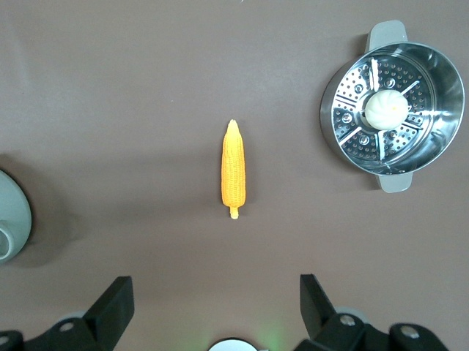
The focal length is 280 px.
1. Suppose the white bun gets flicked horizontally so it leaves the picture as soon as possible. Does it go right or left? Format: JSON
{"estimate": "right"}
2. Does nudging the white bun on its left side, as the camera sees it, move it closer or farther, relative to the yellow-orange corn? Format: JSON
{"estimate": "farther"}
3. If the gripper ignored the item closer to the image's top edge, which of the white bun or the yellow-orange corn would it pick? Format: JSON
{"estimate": "the yellow-orange corn"}
